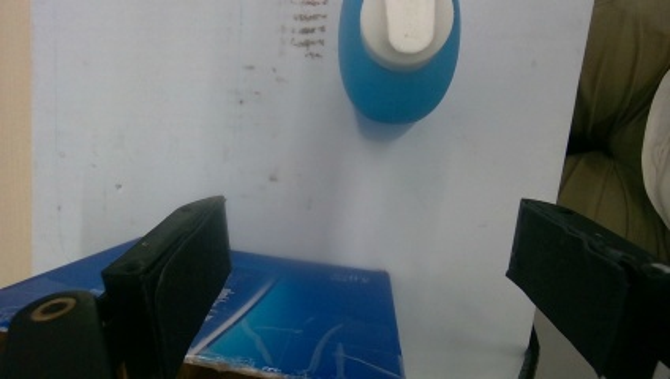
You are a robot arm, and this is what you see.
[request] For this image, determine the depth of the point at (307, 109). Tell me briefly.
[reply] 31.0 centimetres or so.
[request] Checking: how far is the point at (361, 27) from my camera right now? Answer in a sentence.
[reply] It's about 12.4 centimetres away.
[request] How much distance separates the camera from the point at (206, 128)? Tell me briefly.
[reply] Approximately 32.0 centimetres.
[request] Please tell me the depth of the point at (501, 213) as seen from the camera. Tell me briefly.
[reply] Maybe 30.7 centimetres.
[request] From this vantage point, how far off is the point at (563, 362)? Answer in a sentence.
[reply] It's 32.6 centimetres away.
